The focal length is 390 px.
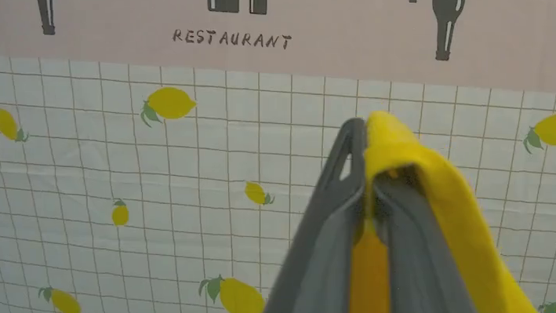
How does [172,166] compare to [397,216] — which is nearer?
[397,216]

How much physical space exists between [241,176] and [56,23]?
35.2 centimetres

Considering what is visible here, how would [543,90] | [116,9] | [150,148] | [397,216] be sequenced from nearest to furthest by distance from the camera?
[397,216], [543,90], [116,9], [150,148]

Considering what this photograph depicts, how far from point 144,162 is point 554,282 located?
70.3 cm

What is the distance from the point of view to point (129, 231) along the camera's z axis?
0.718 metres

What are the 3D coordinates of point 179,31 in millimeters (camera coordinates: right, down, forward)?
(-141, -181, 566)

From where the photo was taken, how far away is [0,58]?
2.107 feet

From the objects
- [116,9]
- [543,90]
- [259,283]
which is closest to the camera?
[543,90]

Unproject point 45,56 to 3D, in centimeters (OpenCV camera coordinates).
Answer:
(-34.6, -15.2, 62.5)

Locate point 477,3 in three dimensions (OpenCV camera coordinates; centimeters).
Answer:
(26.9, -20.8, 46.1)

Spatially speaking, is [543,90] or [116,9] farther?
[116,9]

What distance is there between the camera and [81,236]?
74.2cm

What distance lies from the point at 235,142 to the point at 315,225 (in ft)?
1.790

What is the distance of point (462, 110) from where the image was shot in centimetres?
51.9

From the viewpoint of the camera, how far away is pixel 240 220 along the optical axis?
66.5 centimetres

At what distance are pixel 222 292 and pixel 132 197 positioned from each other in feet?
0.741

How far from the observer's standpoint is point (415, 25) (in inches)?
19.29

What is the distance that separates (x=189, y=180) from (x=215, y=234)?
10.3 cm

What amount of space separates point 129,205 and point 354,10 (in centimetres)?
48.4

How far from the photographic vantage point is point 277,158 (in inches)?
23.99

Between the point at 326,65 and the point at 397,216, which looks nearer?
the point at 397,216

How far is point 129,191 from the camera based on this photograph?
0.687m

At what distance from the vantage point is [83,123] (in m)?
0.655
